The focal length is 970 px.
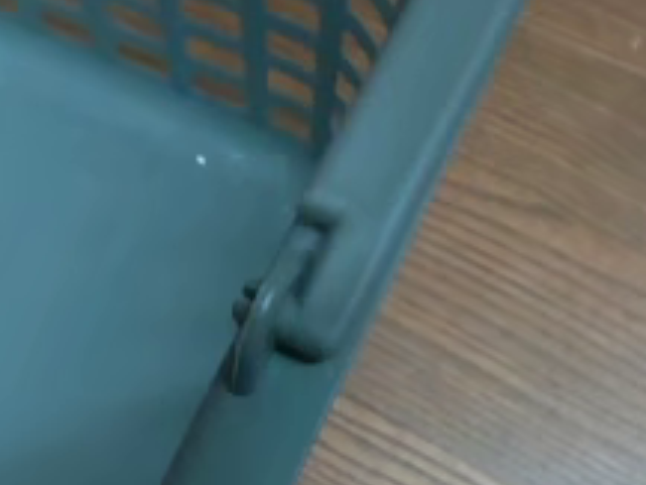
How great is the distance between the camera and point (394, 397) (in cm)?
41.2

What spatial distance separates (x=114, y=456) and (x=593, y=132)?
0.261 meters

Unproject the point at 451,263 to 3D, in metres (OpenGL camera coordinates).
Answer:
(0.058, -0.010, -0.434)

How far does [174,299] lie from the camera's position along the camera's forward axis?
40.4cm

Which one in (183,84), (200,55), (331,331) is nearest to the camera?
(331,331)

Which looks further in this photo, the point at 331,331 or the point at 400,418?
the point at 400,418

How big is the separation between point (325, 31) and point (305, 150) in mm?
80

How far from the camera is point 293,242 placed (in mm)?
140

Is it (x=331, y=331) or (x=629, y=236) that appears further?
(x=629, y=236)

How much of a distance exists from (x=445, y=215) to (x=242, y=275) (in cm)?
9.9

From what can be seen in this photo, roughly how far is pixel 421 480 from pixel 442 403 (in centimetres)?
3.5

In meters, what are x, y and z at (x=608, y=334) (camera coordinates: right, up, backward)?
(0.126, -0.041, -0.420)

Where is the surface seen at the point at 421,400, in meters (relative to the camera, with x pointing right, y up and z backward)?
(0.043, -0.068, -0.411)

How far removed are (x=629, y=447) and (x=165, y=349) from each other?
0.200 meters

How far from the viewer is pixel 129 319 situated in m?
0.401

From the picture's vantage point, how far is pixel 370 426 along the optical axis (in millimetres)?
407

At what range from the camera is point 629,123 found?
1.504 feet

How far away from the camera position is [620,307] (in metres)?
0.424

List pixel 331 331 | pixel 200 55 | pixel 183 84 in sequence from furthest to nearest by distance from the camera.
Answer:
pixel 183 84, pixel 200 55, pixel 331 331

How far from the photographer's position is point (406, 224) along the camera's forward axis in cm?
14.1

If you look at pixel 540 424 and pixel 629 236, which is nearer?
pixel 540 424

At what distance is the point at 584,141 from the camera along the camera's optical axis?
17.94 inches

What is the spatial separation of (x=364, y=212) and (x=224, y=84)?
27.3cm
